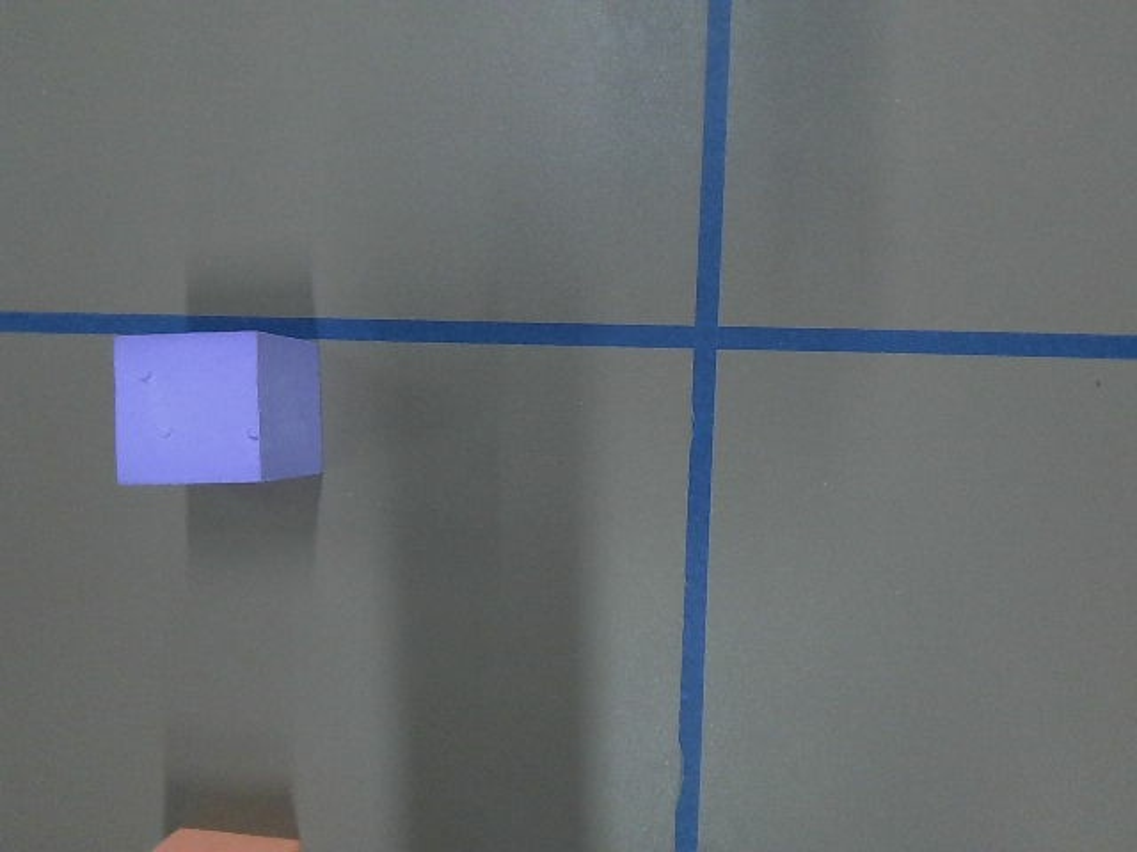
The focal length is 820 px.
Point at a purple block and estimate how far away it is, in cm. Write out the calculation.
Pixel: (215, 407)
Opposite edges: (215, 332), (219, 481)
Size in the image = sqrt((219 - 215)^2 + (481 - 332)^2) = 149 px
True size ≈ 5.9 cm
Depth = focal length * true size / size in the image = 820 * 5.9 / 149 = 32.5 cm
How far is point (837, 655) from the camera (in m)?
0.36
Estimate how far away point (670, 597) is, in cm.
36.5
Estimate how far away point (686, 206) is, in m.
0.36
